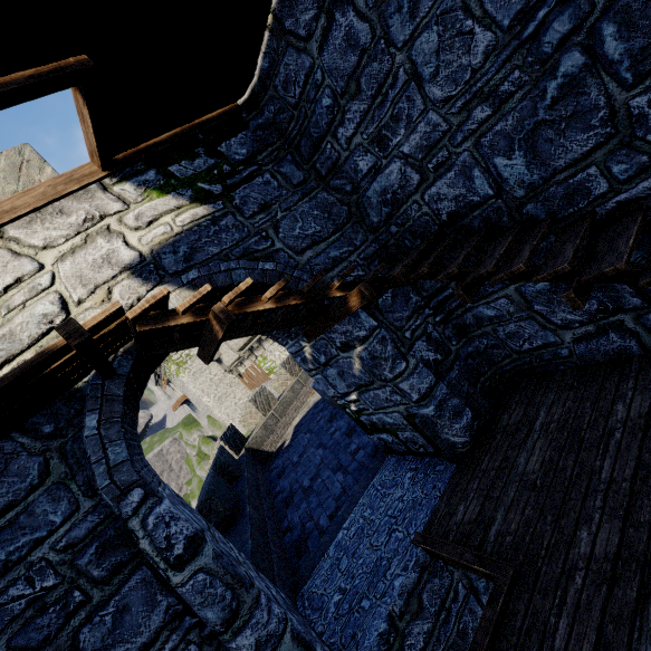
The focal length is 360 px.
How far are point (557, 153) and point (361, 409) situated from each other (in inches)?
177

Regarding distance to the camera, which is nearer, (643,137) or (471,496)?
(643,137)

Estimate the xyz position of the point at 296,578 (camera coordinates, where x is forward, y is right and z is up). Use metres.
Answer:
(5.99, -0.48, -4.24)

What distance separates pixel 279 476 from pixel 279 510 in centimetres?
229

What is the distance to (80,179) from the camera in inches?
161

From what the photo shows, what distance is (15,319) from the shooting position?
3.52 m

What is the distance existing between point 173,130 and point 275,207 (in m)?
1.58

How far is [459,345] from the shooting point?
5568mm

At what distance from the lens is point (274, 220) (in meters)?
4.96

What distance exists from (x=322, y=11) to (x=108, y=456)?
510cm

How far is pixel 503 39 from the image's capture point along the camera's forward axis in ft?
10.2

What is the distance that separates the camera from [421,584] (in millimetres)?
4295

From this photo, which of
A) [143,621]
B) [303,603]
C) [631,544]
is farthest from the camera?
[303,603]

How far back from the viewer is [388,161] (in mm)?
4590

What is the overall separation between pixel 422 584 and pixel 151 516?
325 centimetres

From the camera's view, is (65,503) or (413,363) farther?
(413,363)

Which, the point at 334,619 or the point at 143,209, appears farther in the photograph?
the point at 334,619

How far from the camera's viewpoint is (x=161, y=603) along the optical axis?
332 cm

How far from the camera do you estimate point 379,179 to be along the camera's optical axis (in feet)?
15.9

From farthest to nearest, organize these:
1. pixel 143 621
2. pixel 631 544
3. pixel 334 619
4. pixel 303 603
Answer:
pixel 303 603, pixel 334 619, pixel 143 621, pixel 631 544

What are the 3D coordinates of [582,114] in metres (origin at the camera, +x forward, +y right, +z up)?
(3.08, 2.26, 1.86)

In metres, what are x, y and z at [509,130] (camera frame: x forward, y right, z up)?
(3.50, 1.84, 1.95)

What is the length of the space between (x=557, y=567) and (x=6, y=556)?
15.3ft
